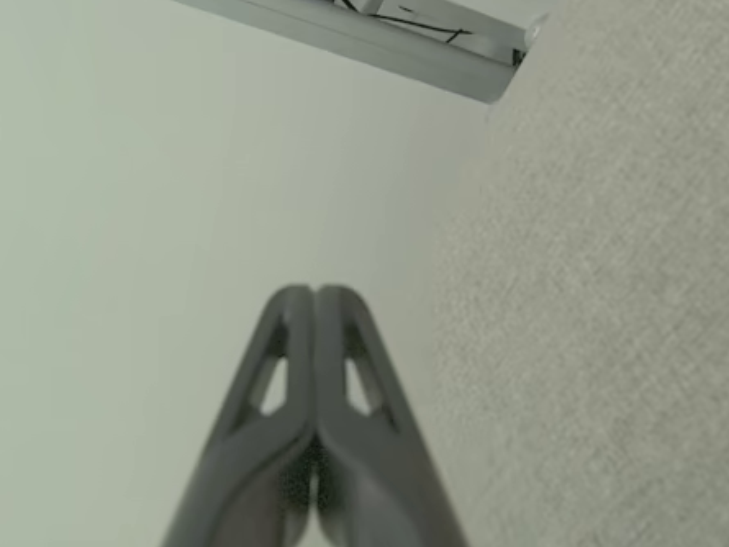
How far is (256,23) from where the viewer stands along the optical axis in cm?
65.3

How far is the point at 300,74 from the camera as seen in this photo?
26.84 inches

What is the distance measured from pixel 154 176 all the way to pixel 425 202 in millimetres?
251

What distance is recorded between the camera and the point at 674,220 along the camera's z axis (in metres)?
0.229

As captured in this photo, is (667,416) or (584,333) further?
(584,333)

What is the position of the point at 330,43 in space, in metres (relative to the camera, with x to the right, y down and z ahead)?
(-0.029, -0.192, 0.666)

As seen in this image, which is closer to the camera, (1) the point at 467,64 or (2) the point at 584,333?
(2) the point at 584,333

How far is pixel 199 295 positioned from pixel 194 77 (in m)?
0.230

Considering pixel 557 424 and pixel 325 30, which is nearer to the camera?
pixel 557 424

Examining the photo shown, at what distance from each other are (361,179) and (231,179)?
0.119 metres

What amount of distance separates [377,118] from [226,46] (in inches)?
5.65

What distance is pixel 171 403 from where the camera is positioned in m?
0.890

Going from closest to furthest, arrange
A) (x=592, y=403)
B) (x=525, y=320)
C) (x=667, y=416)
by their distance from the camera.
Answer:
(x=667, y=416)
(x=592, y=403)
(x=525, y=320)

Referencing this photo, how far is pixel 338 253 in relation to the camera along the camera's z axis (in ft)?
2.589

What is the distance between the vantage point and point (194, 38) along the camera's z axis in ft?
2.159

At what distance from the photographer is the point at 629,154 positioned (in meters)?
0.259

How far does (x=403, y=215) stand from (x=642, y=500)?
570 mm

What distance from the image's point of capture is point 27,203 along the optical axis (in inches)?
28.98

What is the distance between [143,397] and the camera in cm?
88.1

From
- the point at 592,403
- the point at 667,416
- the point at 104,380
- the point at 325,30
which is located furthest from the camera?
the point at 104,380

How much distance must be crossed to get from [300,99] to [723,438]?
55.6cm

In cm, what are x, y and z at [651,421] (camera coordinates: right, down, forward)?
(7.4, 3.8, 21.4)

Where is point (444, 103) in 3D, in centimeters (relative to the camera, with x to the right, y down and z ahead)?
(6.9, -14.9, 70.5)
